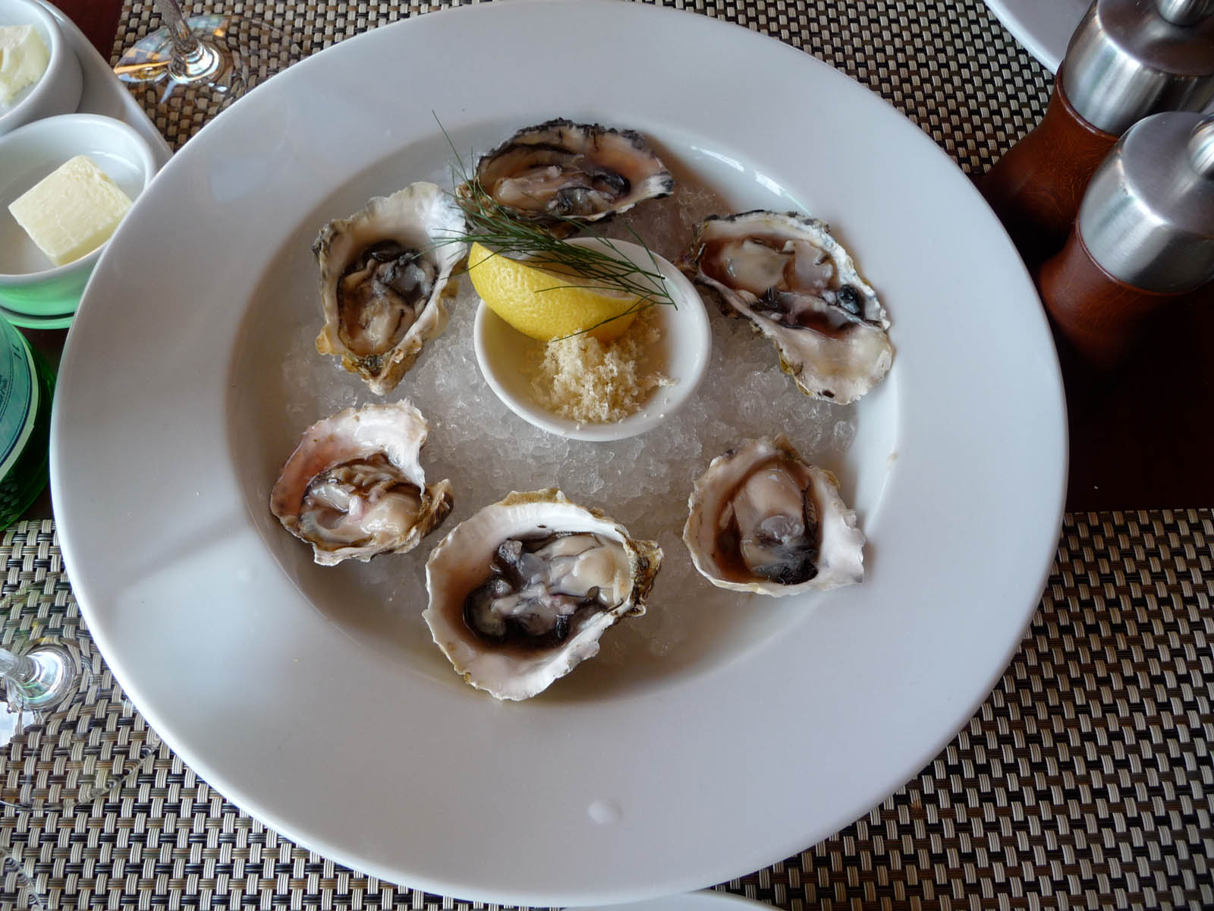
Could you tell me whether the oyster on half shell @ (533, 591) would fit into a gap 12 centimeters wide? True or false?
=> true
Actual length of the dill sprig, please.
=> 7.7 centimeters
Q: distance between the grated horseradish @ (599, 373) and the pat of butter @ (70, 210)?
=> 17.5 centimeters
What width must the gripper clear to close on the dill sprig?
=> 2.3 centimeters
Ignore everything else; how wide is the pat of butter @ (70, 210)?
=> 3.3 centimeters
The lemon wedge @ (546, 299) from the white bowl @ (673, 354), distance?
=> 4.8 centimeters
